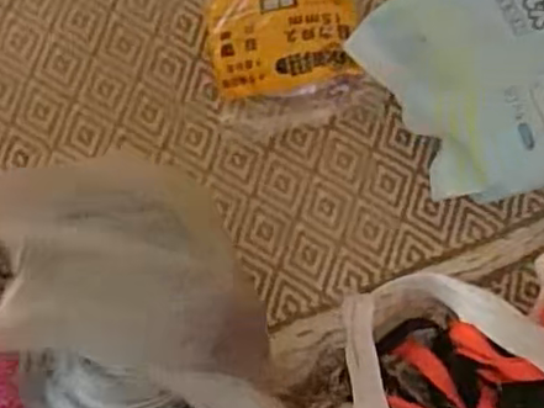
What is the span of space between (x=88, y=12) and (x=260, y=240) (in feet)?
0.682

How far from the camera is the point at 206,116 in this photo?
0.572 m

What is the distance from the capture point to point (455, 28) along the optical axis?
49.9 centimetres

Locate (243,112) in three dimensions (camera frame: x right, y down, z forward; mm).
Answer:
(-20, -64, 568)

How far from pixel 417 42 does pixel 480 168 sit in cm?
9.1

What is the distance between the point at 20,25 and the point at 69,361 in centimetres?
31.2

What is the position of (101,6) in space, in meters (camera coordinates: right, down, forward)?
(-0.122, -0.142, 0.591)

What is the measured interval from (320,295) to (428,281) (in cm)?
7.7

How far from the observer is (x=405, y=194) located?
552 mm

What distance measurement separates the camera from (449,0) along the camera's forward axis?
509 millimetres

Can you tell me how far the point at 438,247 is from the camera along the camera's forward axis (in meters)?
0.542

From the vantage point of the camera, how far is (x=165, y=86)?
57.8 centimetres

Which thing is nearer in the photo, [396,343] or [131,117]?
[396,343]

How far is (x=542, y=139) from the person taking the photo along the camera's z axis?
0.481 metres

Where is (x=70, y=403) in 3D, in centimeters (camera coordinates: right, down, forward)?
(-9.2, 9.1, 37.9)

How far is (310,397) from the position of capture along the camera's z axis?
1.720 feet

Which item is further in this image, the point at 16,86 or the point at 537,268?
the point at 16,86

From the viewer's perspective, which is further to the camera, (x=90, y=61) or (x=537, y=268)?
(x=90, y=61)

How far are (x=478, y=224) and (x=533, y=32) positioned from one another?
13.3cm

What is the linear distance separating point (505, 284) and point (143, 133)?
26.9cm

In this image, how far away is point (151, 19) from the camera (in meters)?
0.587
